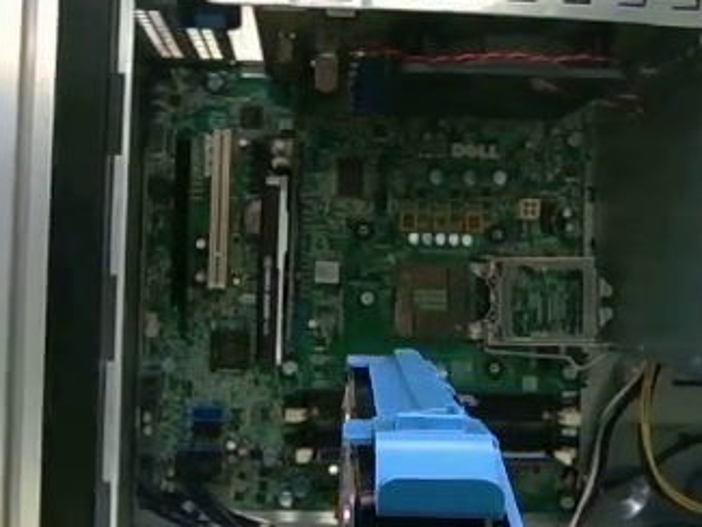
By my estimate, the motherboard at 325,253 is 0.475 metres from the camera.
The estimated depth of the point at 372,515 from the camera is 0.122 metres.
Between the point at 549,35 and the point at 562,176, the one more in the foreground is the point at 549,35.
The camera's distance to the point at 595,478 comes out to 0.477 metres.
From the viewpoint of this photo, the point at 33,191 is 0.486 metres away.
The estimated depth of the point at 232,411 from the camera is 0.469 metres.
